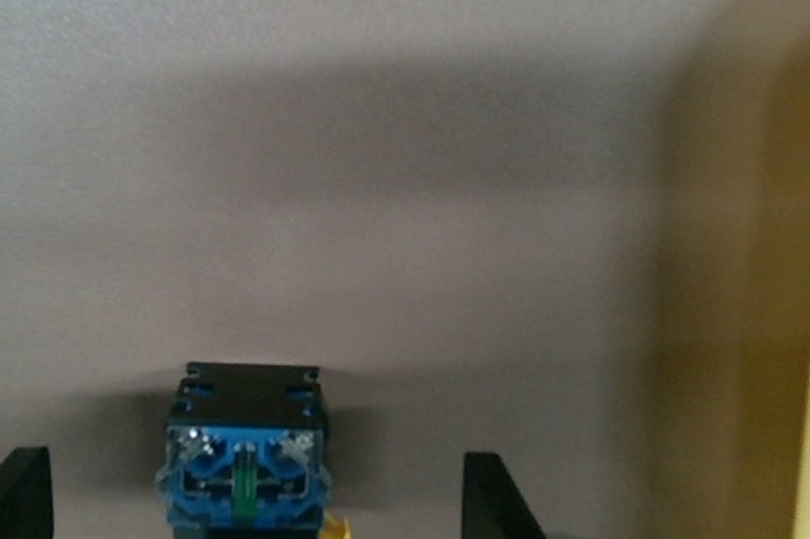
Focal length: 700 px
what sideways move puts the gripper in line with the yellow-capped button located at (244, 492)?
Answer: 0.3 cm to the left
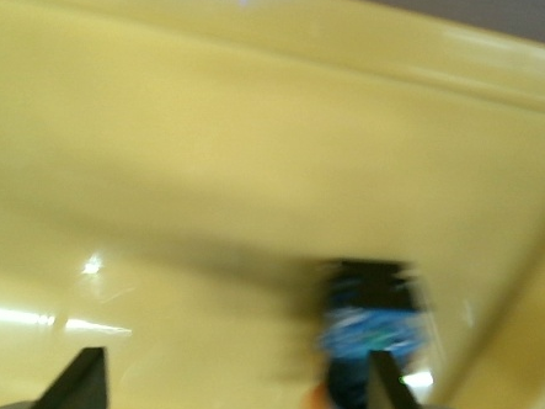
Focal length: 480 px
what sideways move puts the gripper in line with the yellow-capped button located at (350, 378)?
[a] 4.1 cm to the left
[b] 4.1 cm to the right
Answer: b
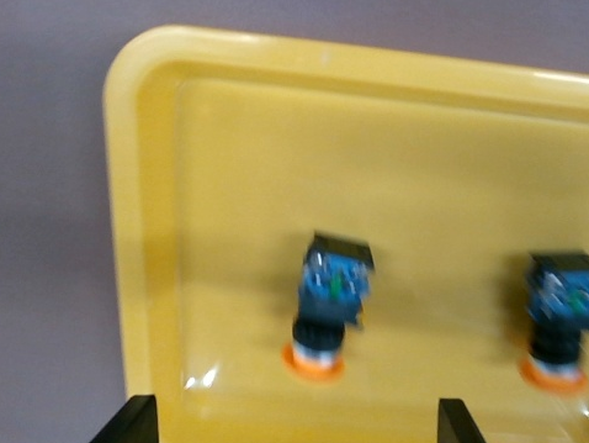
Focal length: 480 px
what sideways move puts the gripper in line with the shallow yellow plastic tray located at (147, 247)?
[a] 8.7 cm to the left
[b] 8.7 cm to the right
Answer: a
